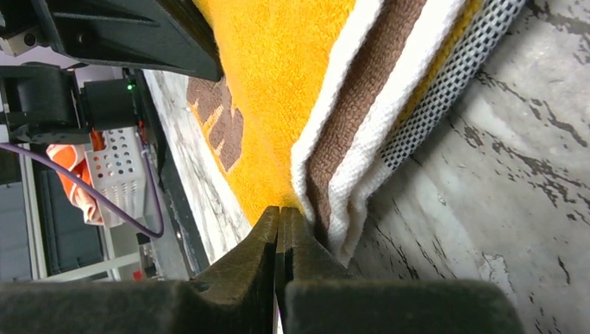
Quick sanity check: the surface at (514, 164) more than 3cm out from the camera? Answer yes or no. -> Yes
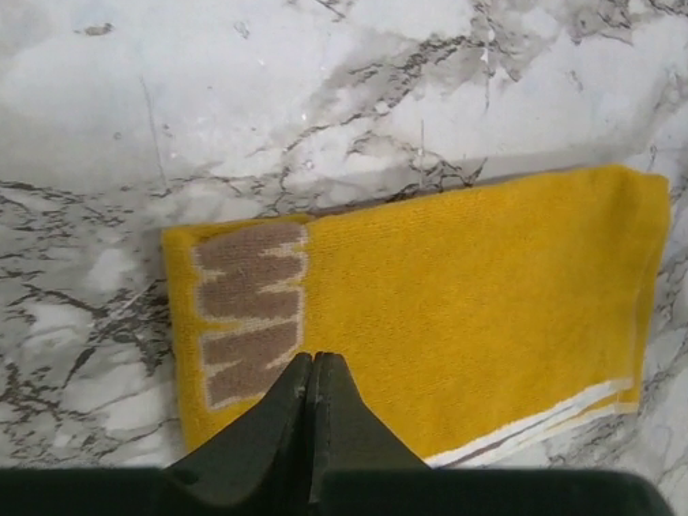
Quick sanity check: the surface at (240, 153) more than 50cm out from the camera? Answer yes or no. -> No
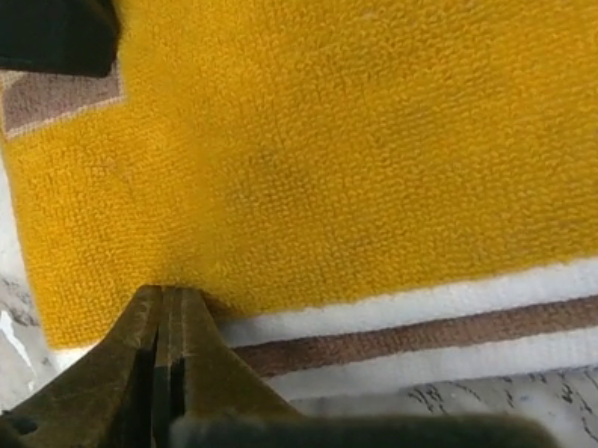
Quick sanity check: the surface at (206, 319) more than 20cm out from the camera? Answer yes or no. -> No
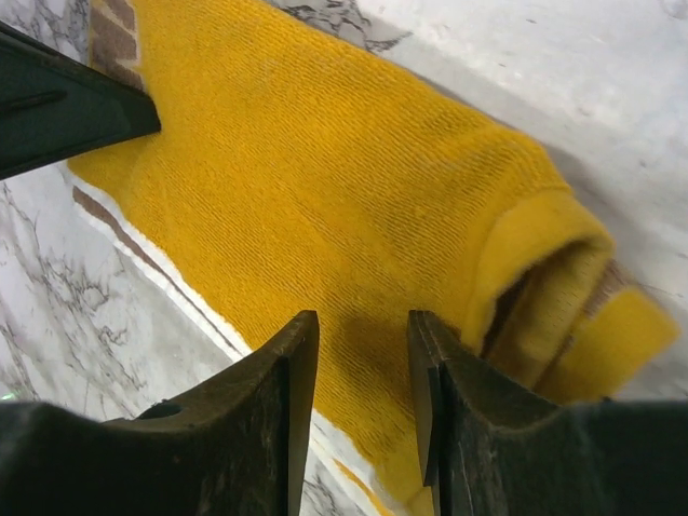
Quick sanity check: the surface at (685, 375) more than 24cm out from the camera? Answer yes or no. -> No
